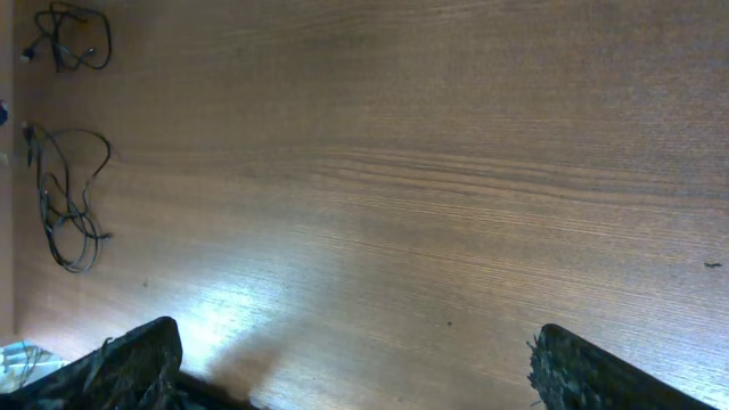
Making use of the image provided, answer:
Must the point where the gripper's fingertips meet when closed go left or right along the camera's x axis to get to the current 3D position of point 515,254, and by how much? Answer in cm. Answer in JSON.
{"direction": "right", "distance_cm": 14.5}

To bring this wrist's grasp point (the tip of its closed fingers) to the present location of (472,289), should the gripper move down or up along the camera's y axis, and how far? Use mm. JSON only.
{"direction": "down", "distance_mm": 50}

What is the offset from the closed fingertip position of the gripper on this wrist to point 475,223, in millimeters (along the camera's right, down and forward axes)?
(112, -15, 268)

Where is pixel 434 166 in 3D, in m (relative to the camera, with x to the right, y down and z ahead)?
(0.075, -0.038, 0.379)

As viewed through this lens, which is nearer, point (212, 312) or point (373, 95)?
point (373, 95)

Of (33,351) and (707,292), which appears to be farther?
(33,351)

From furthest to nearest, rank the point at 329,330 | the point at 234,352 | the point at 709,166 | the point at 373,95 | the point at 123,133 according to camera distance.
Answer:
the point at 123,133
the point at 234,352
the point at 329,330
the point at 373,95
the point at 709,166

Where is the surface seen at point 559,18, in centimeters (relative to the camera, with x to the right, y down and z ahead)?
(17.7, -16.5, 32.6)

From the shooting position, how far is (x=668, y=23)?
293mm

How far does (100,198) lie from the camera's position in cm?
64.2

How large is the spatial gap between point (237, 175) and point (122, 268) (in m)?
0.30

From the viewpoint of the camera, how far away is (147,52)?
57.9cm

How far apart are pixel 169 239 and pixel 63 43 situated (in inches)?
18.01

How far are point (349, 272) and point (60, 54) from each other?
0.71 m

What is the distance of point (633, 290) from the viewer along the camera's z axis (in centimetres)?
30.6

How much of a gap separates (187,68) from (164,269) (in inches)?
12.03

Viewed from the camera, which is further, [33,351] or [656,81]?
[33,351]

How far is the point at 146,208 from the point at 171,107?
6.56 inches

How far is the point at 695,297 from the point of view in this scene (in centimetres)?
28.9

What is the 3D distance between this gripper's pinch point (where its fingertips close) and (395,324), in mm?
324

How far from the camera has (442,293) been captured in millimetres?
379

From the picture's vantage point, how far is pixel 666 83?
0.29 m

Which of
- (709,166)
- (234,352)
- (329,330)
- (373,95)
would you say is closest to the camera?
(709,166)

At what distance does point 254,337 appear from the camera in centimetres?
49.3

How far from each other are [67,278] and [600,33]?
35.54 inches

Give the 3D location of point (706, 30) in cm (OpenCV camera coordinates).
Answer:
(26.6, -13.4, 28.3)

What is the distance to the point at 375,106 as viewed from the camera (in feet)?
1.34
